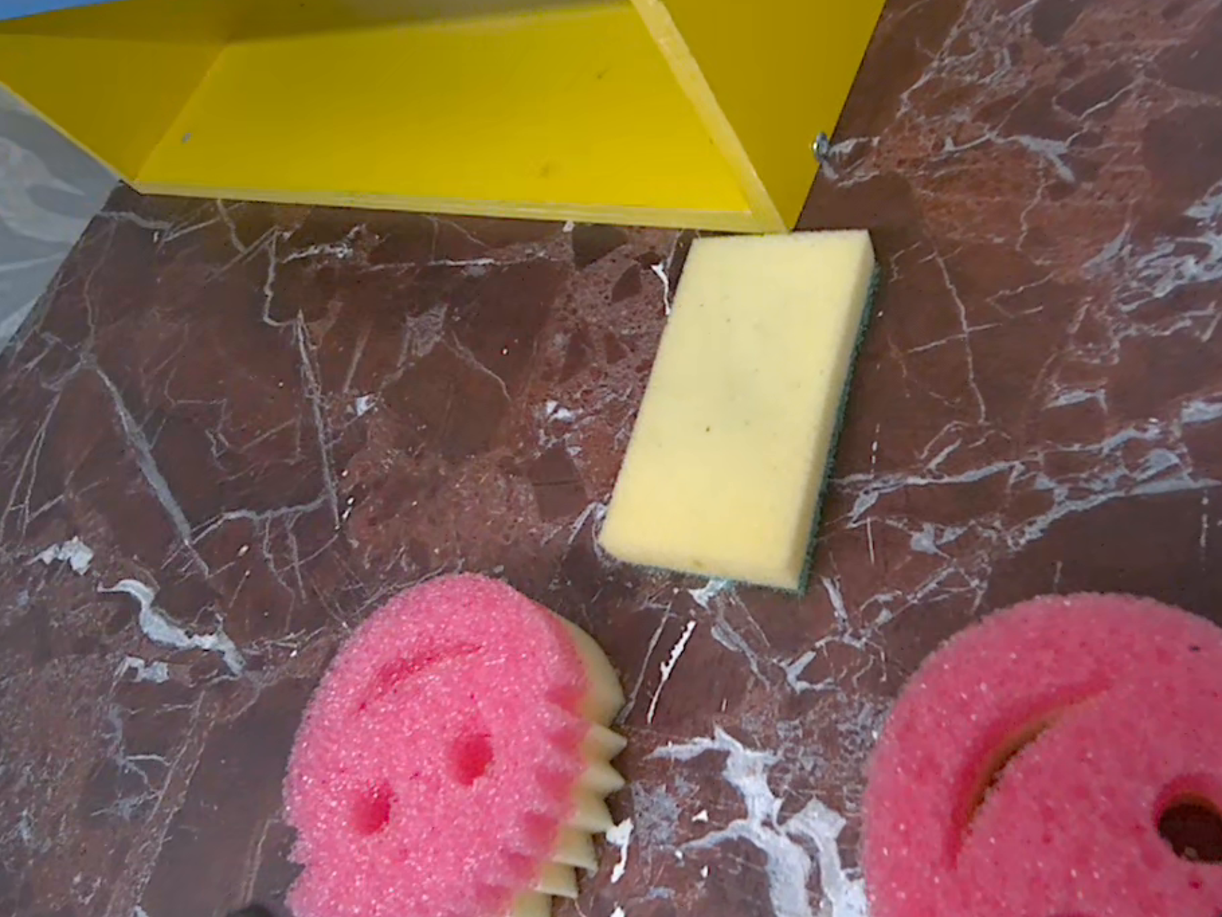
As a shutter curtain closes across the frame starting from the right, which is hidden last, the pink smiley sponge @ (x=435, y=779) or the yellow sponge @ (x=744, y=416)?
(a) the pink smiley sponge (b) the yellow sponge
a
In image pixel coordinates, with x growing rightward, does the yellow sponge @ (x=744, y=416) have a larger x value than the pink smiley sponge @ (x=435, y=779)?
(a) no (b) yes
b
